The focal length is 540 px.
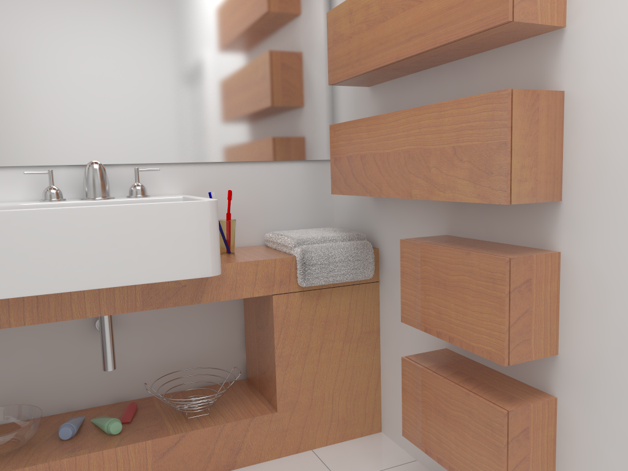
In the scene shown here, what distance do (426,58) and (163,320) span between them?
1.32 meters

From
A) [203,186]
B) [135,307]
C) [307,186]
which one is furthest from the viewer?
[307,186]

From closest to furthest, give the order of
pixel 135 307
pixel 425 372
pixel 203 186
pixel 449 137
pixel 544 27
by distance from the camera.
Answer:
1. pixel 544 27
2. pixel 449 137
3. pixel 425 372
4. pixel 135 307
5. pixel 203 186

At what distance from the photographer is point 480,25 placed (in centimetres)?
120

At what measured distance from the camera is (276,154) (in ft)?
7.11

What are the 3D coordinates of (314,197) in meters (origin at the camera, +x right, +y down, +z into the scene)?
(0.00, -0.16, 2.26)

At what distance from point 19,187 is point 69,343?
563mm

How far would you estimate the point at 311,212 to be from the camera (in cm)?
226

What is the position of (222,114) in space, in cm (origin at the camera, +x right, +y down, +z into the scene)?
(-35, -46, 206)

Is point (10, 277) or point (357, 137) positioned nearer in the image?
point (10, 277)

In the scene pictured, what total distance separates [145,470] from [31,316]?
60 centimetres

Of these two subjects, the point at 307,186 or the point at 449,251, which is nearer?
the point at 449,251

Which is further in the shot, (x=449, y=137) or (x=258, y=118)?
(x=258, y=118)

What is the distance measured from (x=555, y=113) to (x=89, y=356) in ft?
5.55

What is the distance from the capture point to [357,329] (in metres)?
1.99

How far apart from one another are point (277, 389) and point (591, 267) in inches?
43.8

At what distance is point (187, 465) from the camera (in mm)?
1774

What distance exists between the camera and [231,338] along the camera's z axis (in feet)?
7.12

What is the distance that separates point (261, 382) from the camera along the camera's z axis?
2.03 m

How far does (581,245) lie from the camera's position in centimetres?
120

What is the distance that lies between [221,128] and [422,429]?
128 cm

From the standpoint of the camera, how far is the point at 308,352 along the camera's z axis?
1916mm

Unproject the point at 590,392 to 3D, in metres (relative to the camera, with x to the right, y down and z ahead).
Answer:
(0.61, 0.35, 1.21)
